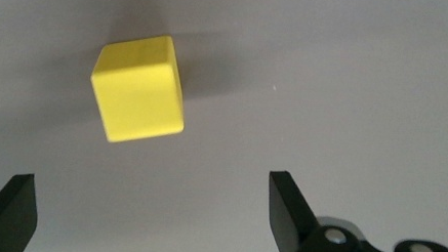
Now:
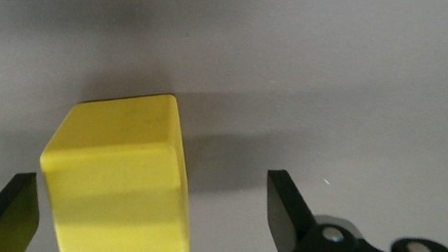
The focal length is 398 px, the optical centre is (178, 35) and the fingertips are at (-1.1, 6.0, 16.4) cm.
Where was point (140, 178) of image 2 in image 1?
[152, 86]
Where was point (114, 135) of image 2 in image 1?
[134, 62]
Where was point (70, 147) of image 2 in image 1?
[107, 69]
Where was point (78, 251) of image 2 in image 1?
[117, 130]
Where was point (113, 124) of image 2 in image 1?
[132, 56]
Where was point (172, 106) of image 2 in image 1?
[169, 42]
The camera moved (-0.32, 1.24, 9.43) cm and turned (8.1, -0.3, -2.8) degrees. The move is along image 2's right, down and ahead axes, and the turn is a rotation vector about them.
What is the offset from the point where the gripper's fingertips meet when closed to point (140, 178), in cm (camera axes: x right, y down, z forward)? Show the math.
In image 1: (152, 86)
Lens distortion: small
With the camera's turn undone = (152, 86) rotated by (-8.1, 0.3, 2.8) degrees = (149, 143)
Parallax in y = 143 - 178 = -35 px
Pixels from centre = 143 - 35 = 108 px
Depth = (focal length * move down - pixels from centre * move ahead) / parallax = (398 * 1.24 - 108 * 9.43) / (-35) = (493.52 - 1018.44) / (-35) = -524.92 / (-35) = 15.0 cm
Right of the camera = (x - centre x) * depth / focal length = (140 - 178) * 15.0 / 398 = -1.4 cm
Down from the camera = (y - centre y) * depth / focal length = (178 - 35) * 15.0 / 398 = 5.4 cm
Offset = (right, down, depth) - fingertips = (-1.4, 5.4, 15.0) - (-1.1, 6.0, 16.4) = (-0.3, -0.6, -1.4) cm
If I closed now, would that point be between the fingertips? yes
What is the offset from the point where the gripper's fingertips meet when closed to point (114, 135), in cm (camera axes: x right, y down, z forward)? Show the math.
In image 1: (134, 62)
Lens distortion: small
With the camera's turn undone = (134, 62) rotated by (-8.1, 0.3, 2.8) degrees = (133, 117)
Parallax in x = 133 - 114 = 19 px
Pixels from centre = 133 - 178 = -45 px
Depth = (focal length * move right - pixels from centre * move ahead) / parallax = (398 * (-0.32) - (-45) * 9.43) / 19 = (-127.36 - (-424.35)) / 19 = 296.99 / 19 = 15.6 cm
Right of the camera = (x - centre x) * depth / focal length = (114 - 178) * 15.6 / 398 = -2.5 cm
Down from the camera = (y - centre y) * depth / focal length = (135 - 35) * 15.6 / 398 = 3.9 cm
Offset = (right, down, depth) - fingertips = (-2.5, 3.9, 15.6) - (-1.1, 6.0, 16.4) = (-1.4, -2.1, -0.8) cm
If I closed now, would that point be between the fingertips? no
